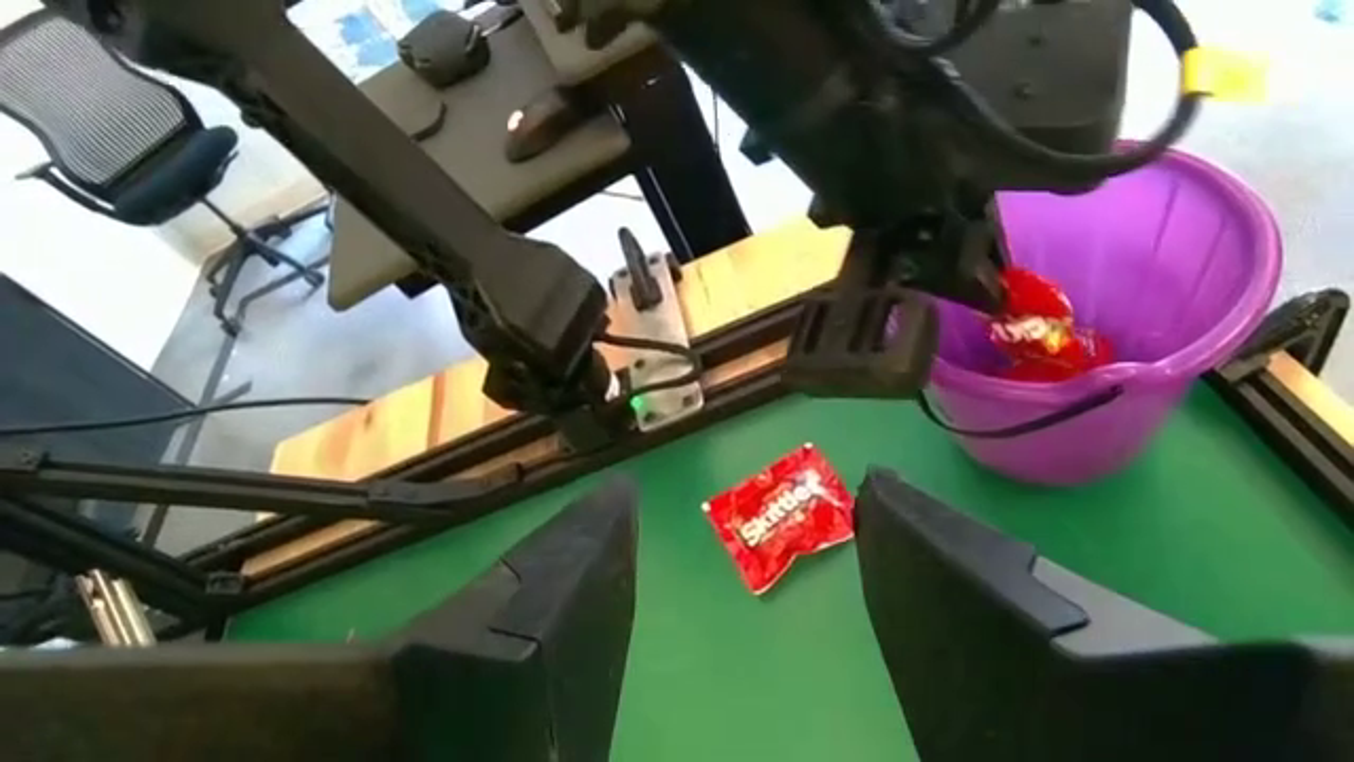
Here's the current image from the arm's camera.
gripper aperture needed for the red candy packet at column 783, row 515?
Options: 0.35 m | 0.04 m | 0.17 m | 0.08 m
0.08 m
Length of the straight line joining the purple bucket at column 1158, row 246 and the red candy packet at column 783, row 515?
Options: 0.38 m | 0.25 m
0.25 m
Estimate the camera's range to the red candy packet at column 783, row 515.
Options: 0.42 m | 0.27 m
0.42 m
